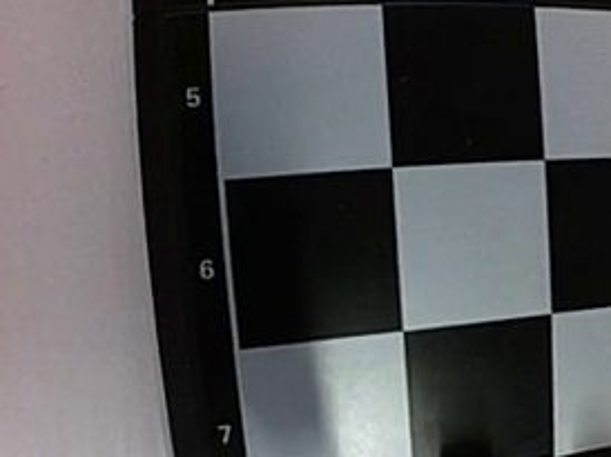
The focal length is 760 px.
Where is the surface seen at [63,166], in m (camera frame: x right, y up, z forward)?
(-0.050, 0.013, 0.151)

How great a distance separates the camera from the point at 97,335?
0.502 ft

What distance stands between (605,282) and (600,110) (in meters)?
0.036

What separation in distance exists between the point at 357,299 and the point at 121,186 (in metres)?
0.053

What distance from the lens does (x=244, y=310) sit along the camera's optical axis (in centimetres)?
14.1

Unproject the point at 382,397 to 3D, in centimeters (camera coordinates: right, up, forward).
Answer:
(1.5, -3.3, 14.5)

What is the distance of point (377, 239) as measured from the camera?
14.4 cm

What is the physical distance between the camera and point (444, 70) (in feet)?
0.471

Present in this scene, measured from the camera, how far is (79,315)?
15.2 cm

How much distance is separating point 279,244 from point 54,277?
0.160 ft

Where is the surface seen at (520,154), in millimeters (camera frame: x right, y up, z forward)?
(42, 15, 146)

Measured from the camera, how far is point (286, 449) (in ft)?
0.470

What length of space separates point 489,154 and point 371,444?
0.203 feet

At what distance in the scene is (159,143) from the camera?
0.455ft

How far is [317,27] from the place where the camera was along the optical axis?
5.52 inches

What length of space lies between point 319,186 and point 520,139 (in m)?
0.041

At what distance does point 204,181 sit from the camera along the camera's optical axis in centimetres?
13.9

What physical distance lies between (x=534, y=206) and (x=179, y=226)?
0.069m
